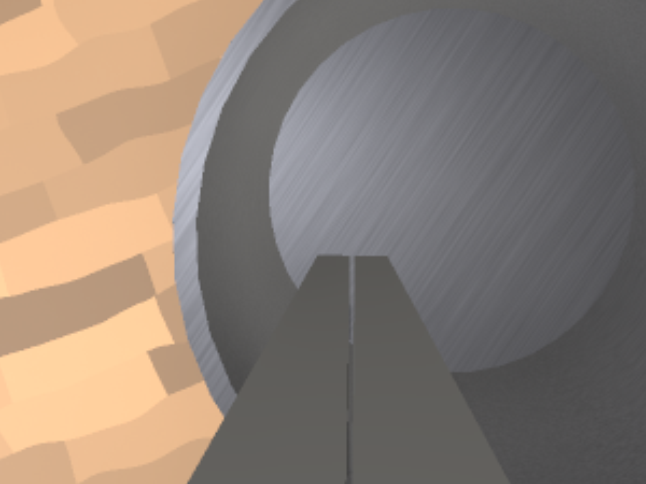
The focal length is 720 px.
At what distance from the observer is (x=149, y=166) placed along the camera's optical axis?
172 millimetres

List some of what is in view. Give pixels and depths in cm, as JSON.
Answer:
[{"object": "mug", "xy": [552, 196], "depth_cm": 16.5}]

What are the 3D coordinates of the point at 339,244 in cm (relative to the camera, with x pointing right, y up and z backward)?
(0.4, 0.0, -16.9)

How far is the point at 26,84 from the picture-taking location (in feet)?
0.560

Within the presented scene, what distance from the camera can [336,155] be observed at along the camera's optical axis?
0.166m

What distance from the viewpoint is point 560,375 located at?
15.2 centimetres

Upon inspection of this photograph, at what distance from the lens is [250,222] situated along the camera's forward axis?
13.9cm

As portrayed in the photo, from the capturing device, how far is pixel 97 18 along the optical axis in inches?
6.60

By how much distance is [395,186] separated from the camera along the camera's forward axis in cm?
16.6

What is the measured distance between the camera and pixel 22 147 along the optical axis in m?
0.173
